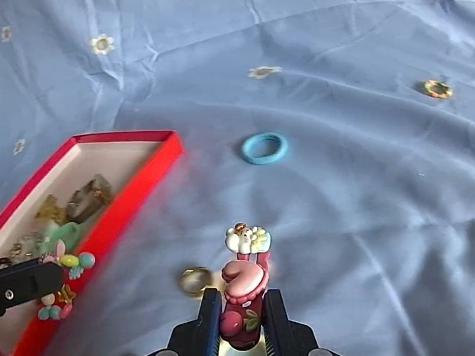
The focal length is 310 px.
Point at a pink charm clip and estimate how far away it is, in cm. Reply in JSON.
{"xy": [239, 328], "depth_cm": 10.9}
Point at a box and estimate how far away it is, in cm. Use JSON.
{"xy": [131, 160], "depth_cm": 35.5}
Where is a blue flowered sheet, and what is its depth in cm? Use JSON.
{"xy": [459, 238], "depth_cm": 16.0}
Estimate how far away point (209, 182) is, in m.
0.28
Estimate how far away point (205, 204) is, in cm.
26.1
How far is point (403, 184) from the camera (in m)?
0.20
